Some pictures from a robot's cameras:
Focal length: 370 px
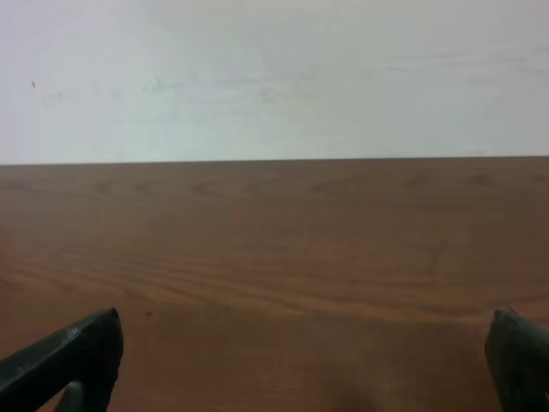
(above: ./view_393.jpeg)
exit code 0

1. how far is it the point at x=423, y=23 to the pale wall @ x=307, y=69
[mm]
173 mm.
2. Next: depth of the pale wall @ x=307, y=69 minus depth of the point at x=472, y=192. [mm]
105 mm.
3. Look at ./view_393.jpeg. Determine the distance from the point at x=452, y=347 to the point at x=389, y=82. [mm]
387 mm.
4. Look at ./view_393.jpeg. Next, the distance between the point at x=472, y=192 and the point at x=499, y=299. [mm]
188 mm.
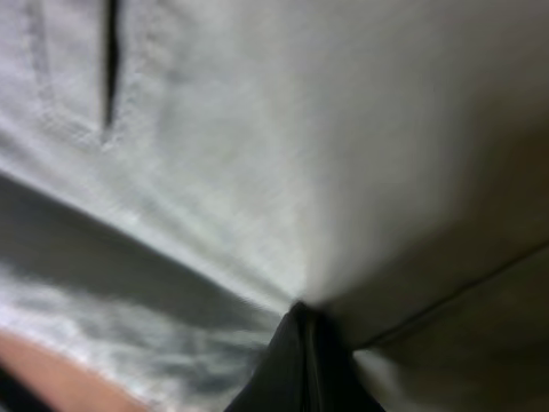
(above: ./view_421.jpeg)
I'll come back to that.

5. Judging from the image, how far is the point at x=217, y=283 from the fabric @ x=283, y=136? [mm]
59 mm.
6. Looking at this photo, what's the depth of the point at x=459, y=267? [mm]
77 mm.
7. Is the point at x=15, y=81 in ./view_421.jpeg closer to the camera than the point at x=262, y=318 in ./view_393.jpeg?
Yep.
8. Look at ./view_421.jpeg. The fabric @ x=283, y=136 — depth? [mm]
84 mm.
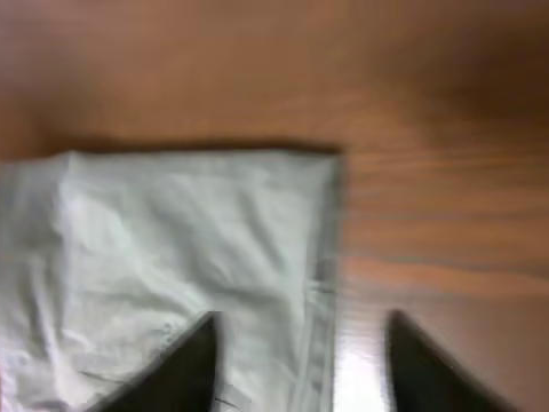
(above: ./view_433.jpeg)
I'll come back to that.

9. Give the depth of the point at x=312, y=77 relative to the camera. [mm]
244 mm.
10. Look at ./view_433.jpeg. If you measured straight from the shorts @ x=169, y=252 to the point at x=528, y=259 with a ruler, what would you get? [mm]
222 mm.
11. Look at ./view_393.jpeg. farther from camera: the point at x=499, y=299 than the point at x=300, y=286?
Nope.
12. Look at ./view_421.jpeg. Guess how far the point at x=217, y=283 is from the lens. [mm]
122 mm.
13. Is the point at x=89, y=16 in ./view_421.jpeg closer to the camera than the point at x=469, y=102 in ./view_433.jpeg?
Yep.
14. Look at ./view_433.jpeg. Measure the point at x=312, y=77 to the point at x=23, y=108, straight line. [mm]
266 mm.
